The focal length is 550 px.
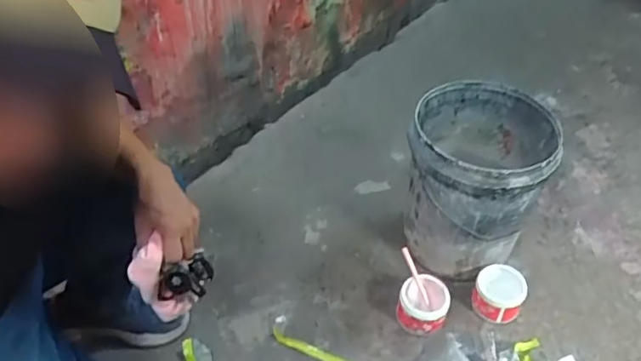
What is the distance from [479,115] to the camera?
4.257ft

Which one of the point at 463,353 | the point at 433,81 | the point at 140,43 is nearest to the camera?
the point at 463,353

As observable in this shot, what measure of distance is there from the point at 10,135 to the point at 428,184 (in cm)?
84.8

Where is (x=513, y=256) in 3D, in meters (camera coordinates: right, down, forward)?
(0.469, 0.185, 1.341)

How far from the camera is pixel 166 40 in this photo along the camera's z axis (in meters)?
1.571

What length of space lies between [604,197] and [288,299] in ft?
3.032

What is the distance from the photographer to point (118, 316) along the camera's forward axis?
3.684 feet

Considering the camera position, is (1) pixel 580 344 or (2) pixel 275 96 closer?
(1) pixel 580 344

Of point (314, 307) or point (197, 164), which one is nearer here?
point (314, 307)

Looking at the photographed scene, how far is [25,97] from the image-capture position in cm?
48.4

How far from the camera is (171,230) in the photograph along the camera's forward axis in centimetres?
78.5

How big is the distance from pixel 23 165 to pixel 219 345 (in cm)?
79.1

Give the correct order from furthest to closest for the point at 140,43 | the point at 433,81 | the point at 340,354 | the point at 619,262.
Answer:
the point at 433,81 > the point at 140,43 > the point at 619,262 > the point at 340,354

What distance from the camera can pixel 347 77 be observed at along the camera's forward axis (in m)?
1.830

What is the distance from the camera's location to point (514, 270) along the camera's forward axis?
4.223ft

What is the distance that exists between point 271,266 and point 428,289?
39.1 centimetres

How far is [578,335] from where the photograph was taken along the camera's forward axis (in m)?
1.240

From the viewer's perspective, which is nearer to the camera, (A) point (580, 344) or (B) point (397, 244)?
(A) point (580, 344)

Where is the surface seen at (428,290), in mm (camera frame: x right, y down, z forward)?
(247, 251, 1256)

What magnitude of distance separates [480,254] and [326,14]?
1160 mm

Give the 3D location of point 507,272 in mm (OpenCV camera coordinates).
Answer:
(436, 213, 1282)

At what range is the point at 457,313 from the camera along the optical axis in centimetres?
123.5

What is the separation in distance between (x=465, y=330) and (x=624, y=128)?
3.126ft
